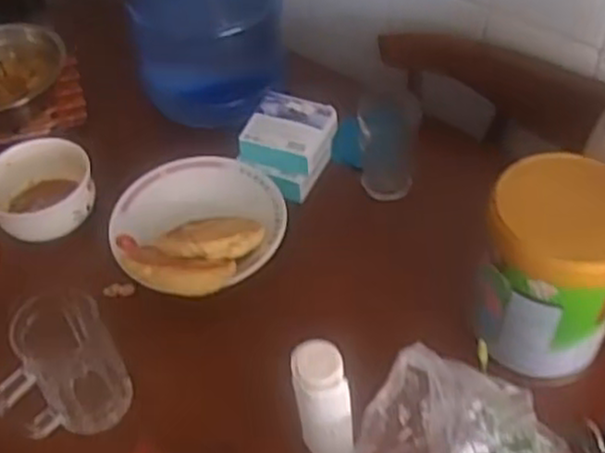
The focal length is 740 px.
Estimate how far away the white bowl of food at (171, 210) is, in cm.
83.7
